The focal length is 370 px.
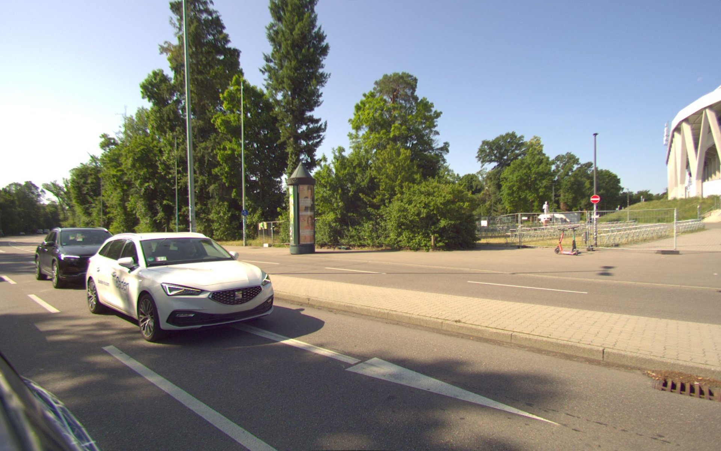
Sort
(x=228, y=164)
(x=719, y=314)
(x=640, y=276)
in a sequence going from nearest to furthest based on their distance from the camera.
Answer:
1. (x=719, y=314)
2. (x=640, y=276)
3. (x=228, y=164)

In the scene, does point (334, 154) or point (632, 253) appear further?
point (334, 154)

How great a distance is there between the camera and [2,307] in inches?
296

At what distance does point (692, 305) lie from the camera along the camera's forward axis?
7059 mm

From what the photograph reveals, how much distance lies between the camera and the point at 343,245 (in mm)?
25981

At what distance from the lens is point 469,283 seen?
10.5m

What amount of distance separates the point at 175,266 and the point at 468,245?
764 inches

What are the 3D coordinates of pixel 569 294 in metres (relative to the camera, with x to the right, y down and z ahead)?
(4.85, 1.54, 8.45)

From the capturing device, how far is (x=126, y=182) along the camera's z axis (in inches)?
1979

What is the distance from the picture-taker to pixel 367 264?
1647cm

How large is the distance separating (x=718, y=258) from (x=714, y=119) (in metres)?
76.7

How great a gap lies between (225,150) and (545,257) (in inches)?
1223

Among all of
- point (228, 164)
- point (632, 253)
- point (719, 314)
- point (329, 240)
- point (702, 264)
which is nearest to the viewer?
point (719, 314)

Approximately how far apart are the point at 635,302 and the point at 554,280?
3809 mm

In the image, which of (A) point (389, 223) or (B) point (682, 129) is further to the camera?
(B) point (682, 129)

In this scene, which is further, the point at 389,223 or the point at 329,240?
the point at 329,240

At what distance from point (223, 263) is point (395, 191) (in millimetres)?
19008

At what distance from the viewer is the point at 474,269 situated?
14.0 meters

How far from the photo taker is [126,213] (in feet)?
221

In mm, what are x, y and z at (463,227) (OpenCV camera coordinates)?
(6286, 156, 21729)

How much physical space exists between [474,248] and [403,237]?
429cm

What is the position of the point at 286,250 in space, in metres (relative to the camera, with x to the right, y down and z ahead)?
(-5.01, 1.88, 27.47)

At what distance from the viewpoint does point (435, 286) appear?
9784 millimetres
